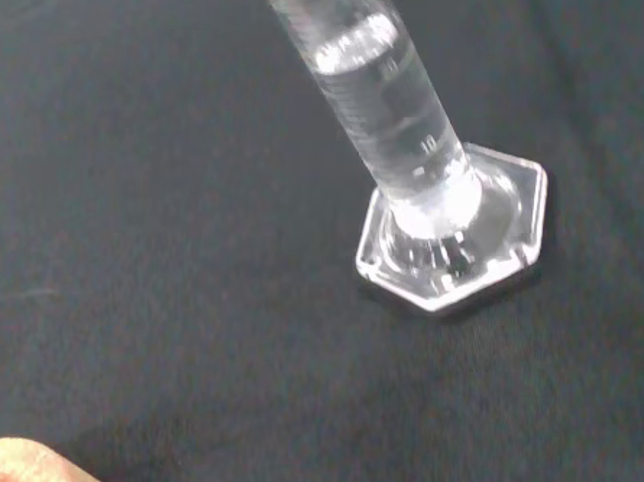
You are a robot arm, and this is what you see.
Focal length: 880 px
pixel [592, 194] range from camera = 25.9 centimetres
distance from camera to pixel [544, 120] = 28.6 centimetres
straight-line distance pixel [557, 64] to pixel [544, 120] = 2.7 centimetres
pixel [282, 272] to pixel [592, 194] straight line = 10.1 centimetres
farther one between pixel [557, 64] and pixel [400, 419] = pixel [557, 64]
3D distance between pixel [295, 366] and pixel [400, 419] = 4.1 centimetres
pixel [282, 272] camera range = 29.5 centimetres
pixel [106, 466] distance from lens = 27.5 centimetres
